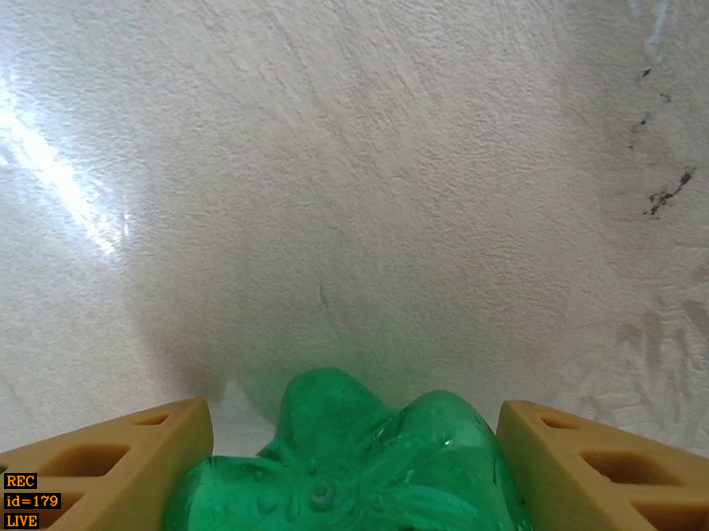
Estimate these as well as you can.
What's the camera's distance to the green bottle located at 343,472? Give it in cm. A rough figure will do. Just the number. 7
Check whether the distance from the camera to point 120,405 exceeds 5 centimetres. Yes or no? Yes
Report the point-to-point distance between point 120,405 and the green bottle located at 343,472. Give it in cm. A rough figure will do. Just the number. 6
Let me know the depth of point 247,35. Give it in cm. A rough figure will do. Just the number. 7
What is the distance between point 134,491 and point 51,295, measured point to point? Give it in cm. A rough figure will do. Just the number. 4
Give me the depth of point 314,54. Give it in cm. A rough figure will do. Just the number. 7
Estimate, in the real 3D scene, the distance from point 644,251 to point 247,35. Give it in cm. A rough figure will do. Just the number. 9
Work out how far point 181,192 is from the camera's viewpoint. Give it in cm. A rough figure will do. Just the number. 8
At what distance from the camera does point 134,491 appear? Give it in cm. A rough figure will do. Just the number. 7
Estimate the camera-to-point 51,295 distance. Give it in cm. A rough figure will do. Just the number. 8
